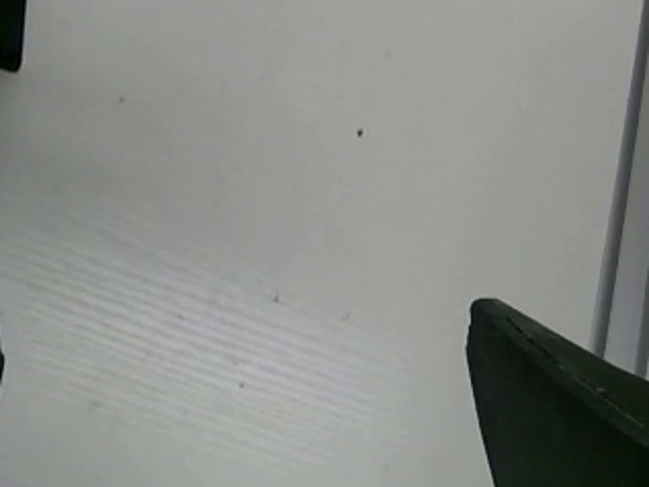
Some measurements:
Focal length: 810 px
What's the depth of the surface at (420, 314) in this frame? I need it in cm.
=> 42.1 centimetres.
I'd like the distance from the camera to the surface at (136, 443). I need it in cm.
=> 35.1 centimetres.
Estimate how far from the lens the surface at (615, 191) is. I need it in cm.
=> 49.8 centimetres.
